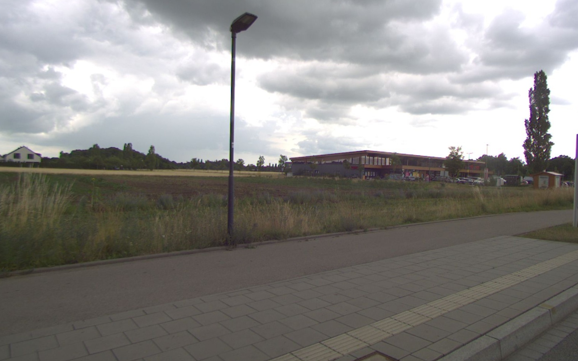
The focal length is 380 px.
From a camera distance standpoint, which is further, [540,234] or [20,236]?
[540,234]

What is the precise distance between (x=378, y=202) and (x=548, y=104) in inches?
1954

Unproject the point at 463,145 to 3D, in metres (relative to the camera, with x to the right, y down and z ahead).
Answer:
(31.77, -6.00, 67.41)

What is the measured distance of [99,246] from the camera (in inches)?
249

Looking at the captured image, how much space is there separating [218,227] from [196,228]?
1.35 ft

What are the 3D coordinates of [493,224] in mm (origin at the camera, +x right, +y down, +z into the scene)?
(5984, 1227, 10813)

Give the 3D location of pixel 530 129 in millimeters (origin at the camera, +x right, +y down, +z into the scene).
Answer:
(37108, -7525, 56413)

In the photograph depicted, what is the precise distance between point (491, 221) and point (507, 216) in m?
2.20

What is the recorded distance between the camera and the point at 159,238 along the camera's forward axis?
22.5ft

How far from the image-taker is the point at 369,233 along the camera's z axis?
8967mm

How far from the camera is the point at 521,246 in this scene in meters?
7.21

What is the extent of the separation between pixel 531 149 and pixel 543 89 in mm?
8759

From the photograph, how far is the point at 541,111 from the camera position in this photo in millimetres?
55503

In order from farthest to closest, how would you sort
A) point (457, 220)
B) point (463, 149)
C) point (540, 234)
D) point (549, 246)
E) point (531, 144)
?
point (463, 149), point (531, 144), point (457, 220), point (540, 234), point (549, 246)

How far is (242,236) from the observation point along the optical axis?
24.5ft

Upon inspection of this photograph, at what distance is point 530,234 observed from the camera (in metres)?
8.94

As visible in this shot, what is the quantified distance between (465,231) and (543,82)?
59.6 m

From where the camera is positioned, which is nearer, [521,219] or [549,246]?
[549,246]

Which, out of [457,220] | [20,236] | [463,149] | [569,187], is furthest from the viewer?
[463,149]

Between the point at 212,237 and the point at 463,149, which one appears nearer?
the point at 212,237

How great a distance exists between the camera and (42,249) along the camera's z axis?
552cm

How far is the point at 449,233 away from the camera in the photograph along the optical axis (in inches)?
353

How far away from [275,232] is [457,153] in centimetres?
6796
